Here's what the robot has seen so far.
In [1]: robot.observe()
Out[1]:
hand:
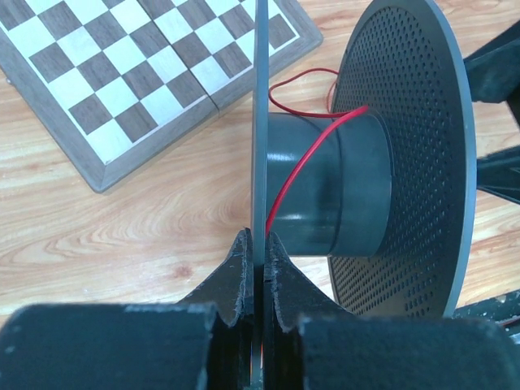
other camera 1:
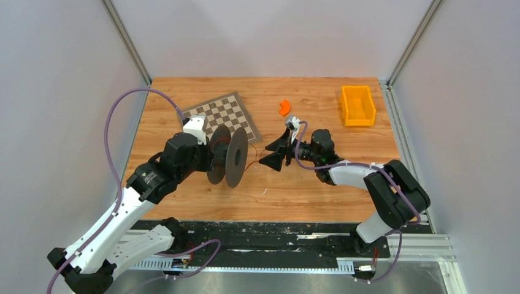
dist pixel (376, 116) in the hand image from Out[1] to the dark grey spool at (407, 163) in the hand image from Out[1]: 3.8 centimeters
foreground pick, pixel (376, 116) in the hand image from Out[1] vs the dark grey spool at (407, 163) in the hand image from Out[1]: the dark grey spool at (407, 163) in the hand image from Out[1]
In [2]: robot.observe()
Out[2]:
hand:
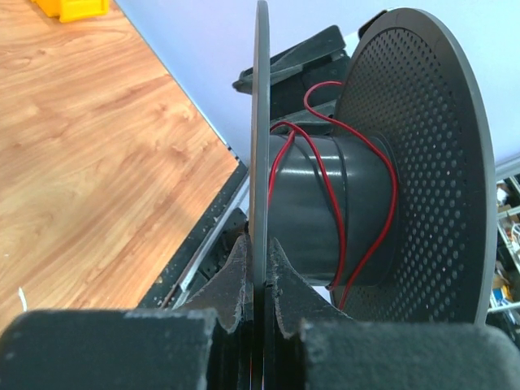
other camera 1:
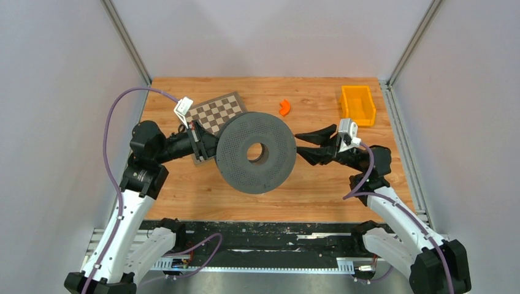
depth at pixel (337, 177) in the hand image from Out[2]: 15.5 centimeters
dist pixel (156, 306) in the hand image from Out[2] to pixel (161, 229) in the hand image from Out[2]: 12.5 centimeters
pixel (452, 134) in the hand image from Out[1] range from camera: 11.1 centimeters
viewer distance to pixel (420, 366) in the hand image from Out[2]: 3.1 centimeters
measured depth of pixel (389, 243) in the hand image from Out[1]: 15.1 centimeters
